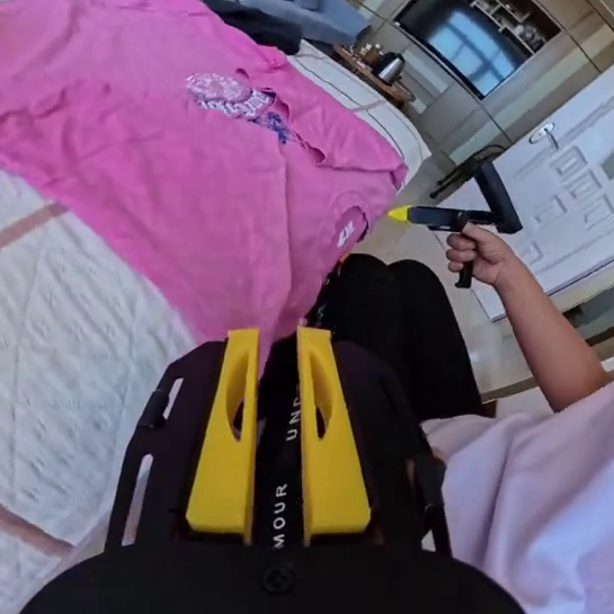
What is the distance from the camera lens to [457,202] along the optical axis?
1795mm

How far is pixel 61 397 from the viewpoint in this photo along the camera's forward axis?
0.121 meters

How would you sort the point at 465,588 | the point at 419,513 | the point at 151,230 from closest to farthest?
the point at 465,588 < the point at 419,513 < the point at 151,230

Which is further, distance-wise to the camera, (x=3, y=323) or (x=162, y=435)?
(x=3, y=323)

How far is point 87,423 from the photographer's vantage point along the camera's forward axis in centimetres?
13.0

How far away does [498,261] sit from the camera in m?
0.422

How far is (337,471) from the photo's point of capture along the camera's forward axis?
0.069 m

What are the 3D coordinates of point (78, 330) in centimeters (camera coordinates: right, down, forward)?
(-11.9, 1.0, 13.7)

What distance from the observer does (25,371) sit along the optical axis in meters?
0.111

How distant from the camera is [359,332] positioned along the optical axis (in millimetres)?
377

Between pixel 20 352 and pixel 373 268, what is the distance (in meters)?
0.434

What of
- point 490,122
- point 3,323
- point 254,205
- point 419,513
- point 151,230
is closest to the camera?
point 419,513

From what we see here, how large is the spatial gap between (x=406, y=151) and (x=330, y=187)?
345 millimetres

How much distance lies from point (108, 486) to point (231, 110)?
0.357 meters

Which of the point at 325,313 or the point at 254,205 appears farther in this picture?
the point at 325,313

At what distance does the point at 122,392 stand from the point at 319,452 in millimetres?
128

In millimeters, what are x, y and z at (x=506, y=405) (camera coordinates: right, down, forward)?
(899, 407, 1222)

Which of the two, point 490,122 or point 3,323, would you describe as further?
point 490,122

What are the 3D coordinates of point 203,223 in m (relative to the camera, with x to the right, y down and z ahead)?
(-0.071, -0.060, 0.210)

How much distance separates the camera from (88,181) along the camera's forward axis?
0.542 ft

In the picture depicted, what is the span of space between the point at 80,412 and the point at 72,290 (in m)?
0.067

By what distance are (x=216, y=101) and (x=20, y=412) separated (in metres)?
0.336

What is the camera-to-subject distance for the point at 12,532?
0.086m
